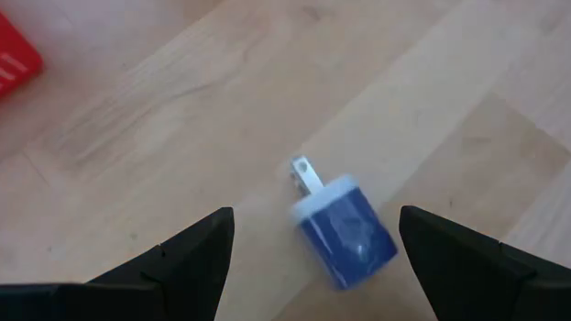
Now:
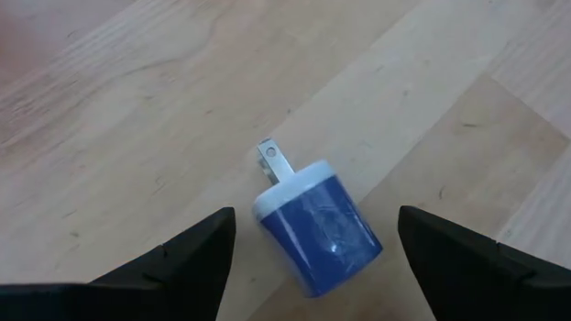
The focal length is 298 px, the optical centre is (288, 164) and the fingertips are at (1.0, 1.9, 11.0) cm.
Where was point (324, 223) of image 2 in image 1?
[349, 229]
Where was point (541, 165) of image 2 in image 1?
[543, 178]
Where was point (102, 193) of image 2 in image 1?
[155, 201]
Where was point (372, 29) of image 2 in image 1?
[386, 55]
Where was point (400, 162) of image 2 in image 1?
[413, 175]
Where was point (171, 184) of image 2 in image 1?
[214, 194]
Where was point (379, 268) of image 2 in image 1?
[397, 269]
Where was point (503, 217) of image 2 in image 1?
[509, 224]
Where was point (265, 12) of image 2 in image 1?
[292, 39]
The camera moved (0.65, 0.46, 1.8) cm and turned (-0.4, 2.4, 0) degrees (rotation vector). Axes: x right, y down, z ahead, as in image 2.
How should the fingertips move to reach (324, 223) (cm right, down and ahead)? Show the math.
Match in image 1: (349, 229)
Lens distortion: small
Corrected for the turn = (349, 229) rotated by (0.4, -2.4, 0) degrees = (336, 226)
Shift in x = 336 - 324 = 12 px
Pixels from centre = 336 - 288 = 48 px
Depth = (focal length * move right - pixels from centre * move ahead) / shift = (298 * 0.65 - 48 * 1.8) / 12 = (193.7 - 86.4) / 12 = 107.3 / 12 = 8.9 cm
Right of the camera = (x - centre x) * depth / focal length = (324 - 288) * 8.9 / 298 = 1.1 cm
Down from the camera = (y - centre y) * depth / focal length = (223 - 164) * 8.9 / 298 = 1.8 cm
From the fingertips = (right, down, depth) - fingertips = (1.1, 1.8, 8.9) - (1.0, 1.9, 11.0) = (0.1, -0.1, -2.1) cm
If I closed now, would that point be between the fingertips? yes
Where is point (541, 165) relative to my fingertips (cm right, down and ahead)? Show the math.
Match in image 1: (543, 178)
Lens distortion: small
Corrected for the turn = (543, 178) rotated by (0.4, -2.4, 0) degrees = (522, 175)
Shift in x = 522 - 541 = -19 px
Pixels from centre = 522 - 288 = 234 px
Depth = (focal length * move right - pixels from centre * move ahead) / shift = (298 * 0.65 - 234 * 1.8) / (-19) = (193.7 - 421.2) / (-19) = -227.5 / (-19) = 12.0 cm
Right of the camera = (x - centre x) * depth / focal length = (541 - 288) * 12.0 / 298 = 10.2 cm
Down from the camera = (y - centre y) * depth / focal length = (165 - 164) * 12.0 / 298 = 0.0 cm
From the fingertips = (right, down, depth) - fingertips = (10.2, 0.0, 12.0) - (1.0, 1.9, 11.0) = (9.2, -1.9, 1.0) cm
If I closed now, would that point be between the fingertips? no
